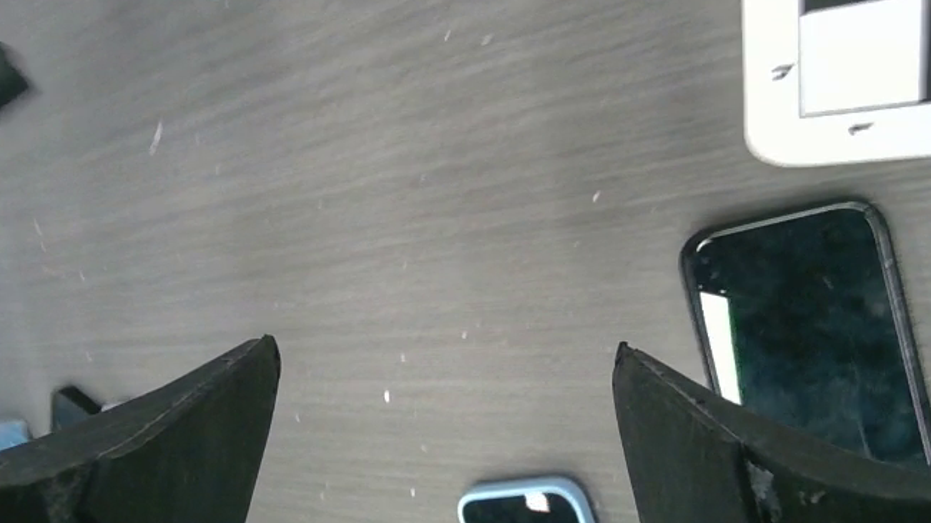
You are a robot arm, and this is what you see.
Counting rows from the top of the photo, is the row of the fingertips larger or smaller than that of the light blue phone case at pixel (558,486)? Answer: smaller
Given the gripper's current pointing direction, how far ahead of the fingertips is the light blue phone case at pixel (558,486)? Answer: about 4.1 centimeters
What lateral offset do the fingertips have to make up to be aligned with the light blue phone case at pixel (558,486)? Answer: 5.6 centimeters right
